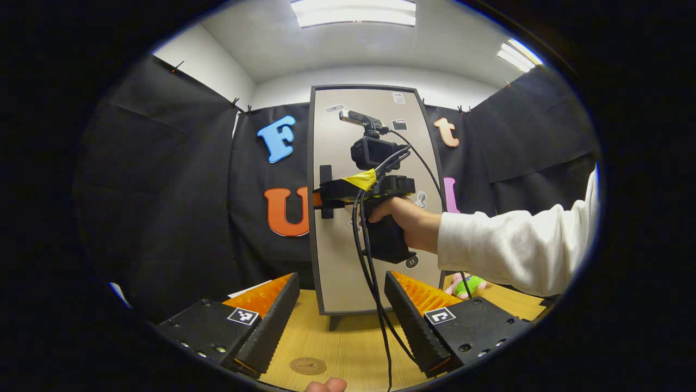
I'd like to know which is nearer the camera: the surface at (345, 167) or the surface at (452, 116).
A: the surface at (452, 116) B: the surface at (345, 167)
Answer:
B
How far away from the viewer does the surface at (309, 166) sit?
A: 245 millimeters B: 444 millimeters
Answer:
B
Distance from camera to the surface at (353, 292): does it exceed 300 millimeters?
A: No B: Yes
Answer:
B
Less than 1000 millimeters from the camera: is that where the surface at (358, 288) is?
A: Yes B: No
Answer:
A
